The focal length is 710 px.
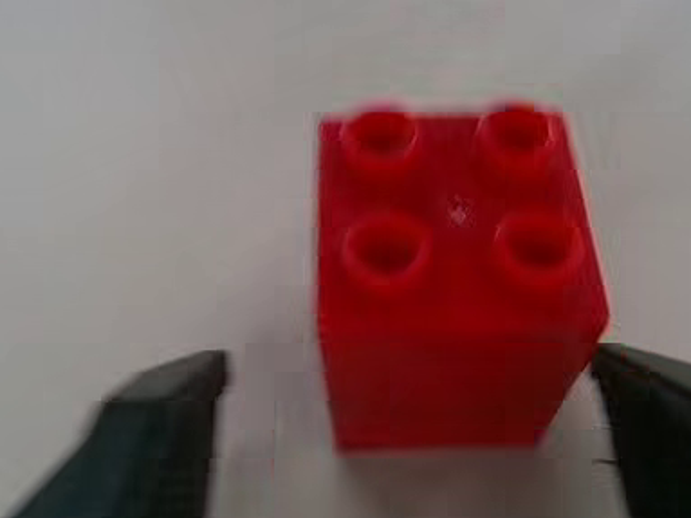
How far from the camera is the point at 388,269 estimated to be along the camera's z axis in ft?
0.274

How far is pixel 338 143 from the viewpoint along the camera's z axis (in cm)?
9.2

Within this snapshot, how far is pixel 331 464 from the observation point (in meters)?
0.102

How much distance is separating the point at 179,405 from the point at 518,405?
0.043 meters

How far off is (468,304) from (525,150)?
0.073 feet

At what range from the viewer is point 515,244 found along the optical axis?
8.0cm

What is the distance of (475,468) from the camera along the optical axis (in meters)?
0.100

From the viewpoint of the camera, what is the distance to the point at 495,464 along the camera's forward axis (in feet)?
0.329

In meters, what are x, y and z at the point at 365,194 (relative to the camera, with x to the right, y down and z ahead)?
(0.002, -0.008, 0.088)

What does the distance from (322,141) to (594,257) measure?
0.037m

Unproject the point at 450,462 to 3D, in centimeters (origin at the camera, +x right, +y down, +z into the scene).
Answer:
(1.5, 3.0, 10.1)

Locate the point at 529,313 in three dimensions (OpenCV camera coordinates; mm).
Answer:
(20, 6, 78)

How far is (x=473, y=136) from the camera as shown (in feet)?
0.297

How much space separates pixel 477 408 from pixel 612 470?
2.3 centimetres

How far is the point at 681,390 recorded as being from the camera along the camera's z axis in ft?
0.247

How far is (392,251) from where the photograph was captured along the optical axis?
0.271 ft
